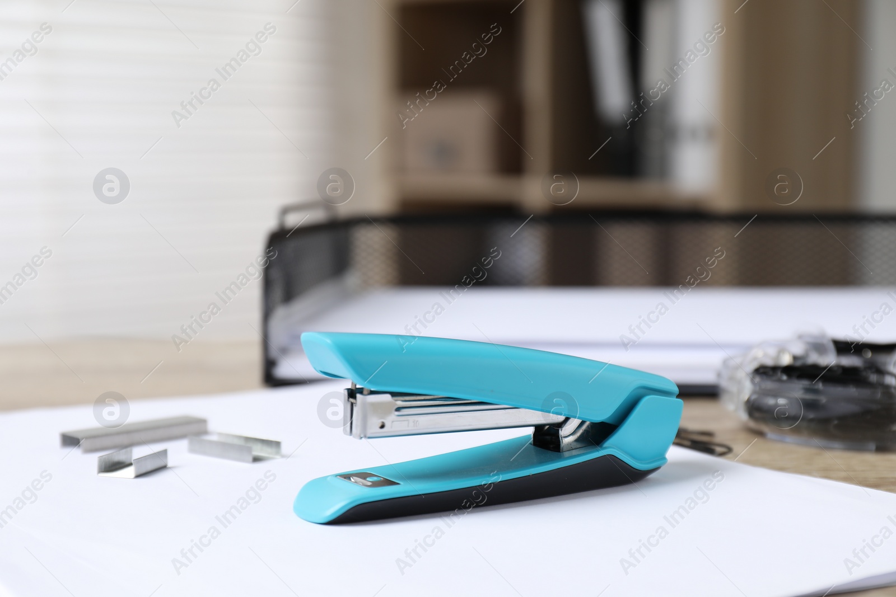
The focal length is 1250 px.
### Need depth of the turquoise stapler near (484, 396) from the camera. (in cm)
40.9 cm

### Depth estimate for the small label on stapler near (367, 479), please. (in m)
0.414 m

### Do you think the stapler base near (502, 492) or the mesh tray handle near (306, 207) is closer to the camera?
the stapler base

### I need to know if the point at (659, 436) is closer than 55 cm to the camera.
yes

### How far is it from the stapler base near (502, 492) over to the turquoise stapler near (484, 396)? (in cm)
3.4 cm

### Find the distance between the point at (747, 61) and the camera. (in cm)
97.8 cm

